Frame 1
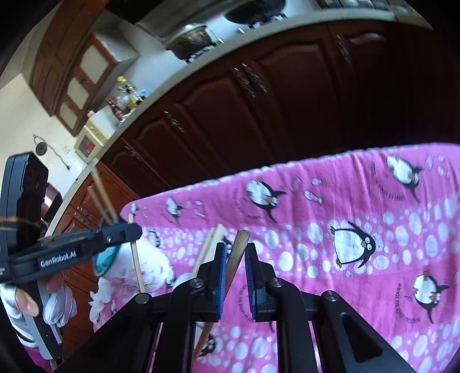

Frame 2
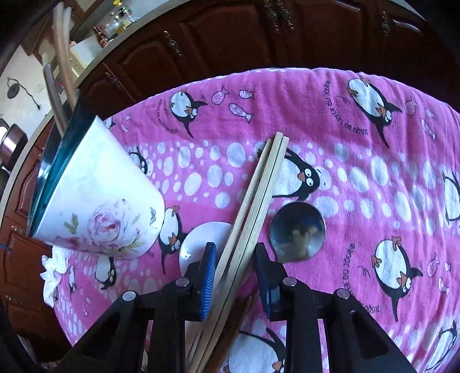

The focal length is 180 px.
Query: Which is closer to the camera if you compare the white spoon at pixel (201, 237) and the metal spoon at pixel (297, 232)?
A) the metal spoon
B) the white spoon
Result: A
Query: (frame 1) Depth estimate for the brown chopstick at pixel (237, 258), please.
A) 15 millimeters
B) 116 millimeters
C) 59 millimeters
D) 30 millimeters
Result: B
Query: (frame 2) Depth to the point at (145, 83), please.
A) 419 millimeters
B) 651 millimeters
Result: B
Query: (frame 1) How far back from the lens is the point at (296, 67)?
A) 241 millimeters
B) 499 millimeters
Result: B
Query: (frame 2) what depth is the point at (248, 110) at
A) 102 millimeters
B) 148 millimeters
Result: B
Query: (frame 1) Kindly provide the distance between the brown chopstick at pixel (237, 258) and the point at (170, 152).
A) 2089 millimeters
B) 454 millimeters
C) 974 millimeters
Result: C
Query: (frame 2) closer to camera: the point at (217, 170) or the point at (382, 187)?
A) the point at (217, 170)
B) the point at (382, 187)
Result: B
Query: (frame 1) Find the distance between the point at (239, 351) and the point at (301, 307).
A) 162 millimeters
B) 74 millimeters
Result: A
